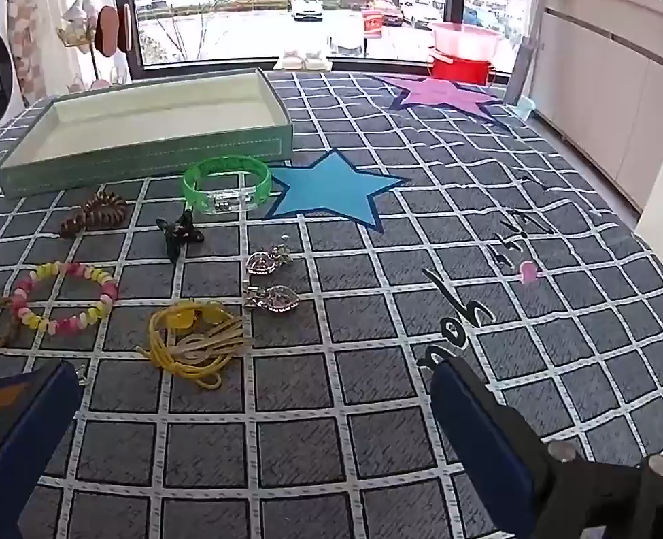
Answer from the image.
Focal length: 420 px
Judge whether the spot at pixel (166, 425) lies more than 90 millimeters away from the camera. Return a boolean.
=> True
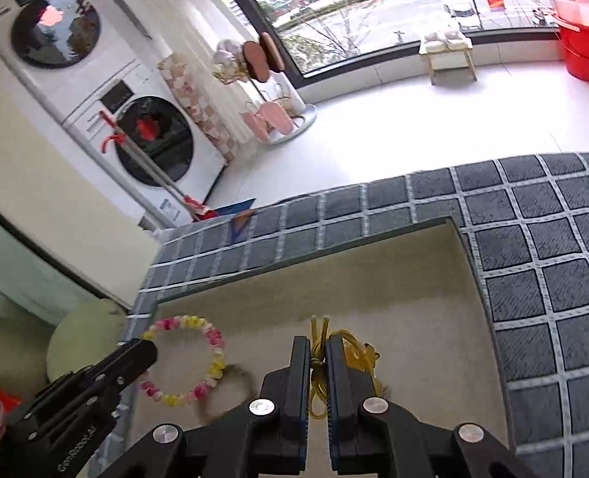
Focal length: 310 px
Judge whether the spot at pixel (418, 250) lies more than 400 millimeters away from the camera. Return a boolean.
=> False
